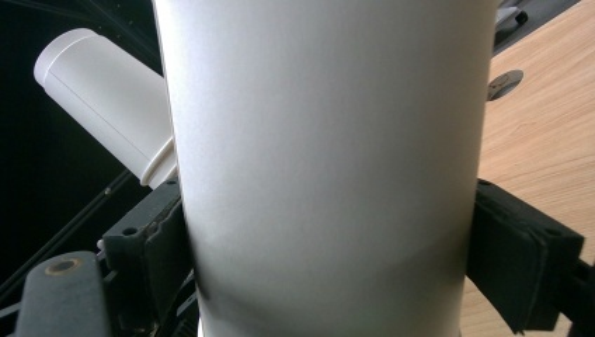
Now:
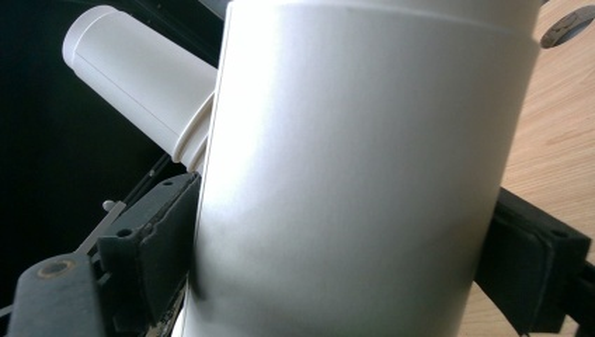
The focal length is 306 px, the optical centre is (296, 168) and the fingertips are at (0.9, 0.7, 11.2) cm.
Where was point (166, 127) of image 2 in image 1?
[137, 150]
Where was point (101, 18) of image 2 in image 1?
[79, 42]
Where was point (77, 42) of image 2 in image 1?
[52, 62]
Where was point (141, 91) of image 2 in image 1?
[113, 114]
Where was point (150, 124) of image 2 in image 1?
[121, 146]
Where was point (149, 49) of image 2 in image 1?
[125, 74]
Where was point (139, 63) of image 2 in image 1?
[114, 87]
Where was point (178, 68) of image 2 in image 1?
[153, 94]
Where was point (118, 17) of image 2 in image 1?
[96, 41]
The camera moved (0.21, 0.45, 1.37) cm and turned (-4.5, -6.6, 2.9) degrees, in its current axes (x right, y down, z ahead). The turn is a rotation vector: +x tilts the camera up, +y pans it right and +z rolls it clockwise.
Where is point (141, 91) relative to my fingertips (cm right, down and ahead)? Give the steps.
Match in image 1: (113, 114)
Lens distortion: small
With the camera's turn undone = (113, 114) rotated by (4.5, 6.6, -2.9) degrees = (153, 101)
Parallax in x = 153 - 141 = 12 px
Pixels from centre = 153 - 296 = -143 px
Depth = (focal length * move right - pixels from centre * move ahead) / parallax = (306 * 0.21 - (-143) * 1.37) / 12 = (64.26 - (-195.91)) / 12 = 260.17 / 12 = 21.7 cm
Right of the camera = (x - centre x) * depth / focal length = (141 - 296) * 21.7 / 306 = -11.0 cm
Down from the camera = (y - centre y) * depth / focal length = (91 - 168) * 21.7 / 306 = -5.5 cm
Offset = (right, down, depth) - fingertips = (-11.0, -5.5, 21.7) - (0.9, 0.7, 11.2) = (-11.9, -6.2, 10.5) cm
If I closed now, would that point be between the fingertips? no
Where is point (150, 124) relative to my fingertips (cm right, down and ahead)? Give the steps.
Match in image 1: (121, 146)
Lens distortion: small, but the parallax is too slight for a reliable depth
Depth by eye ≈ 23.2 cm
Right of the camera = (x - centre x) * depth / focal length = (150 - 296) * 23.2 / 306 = -11.1 cm
Down from the camera = (y - centre y) * depth / focal length = (124 - 168) * 23.2 / 306 = -3.3 cm
Offset = (right, down, depth) - fingertips = (-11.1, -3.3, 23.2) - (0.9, 0.7, 11.2) = (-12.0, -4.0, 12.0) cm
If I closed now, would that point be between the fingertips? no
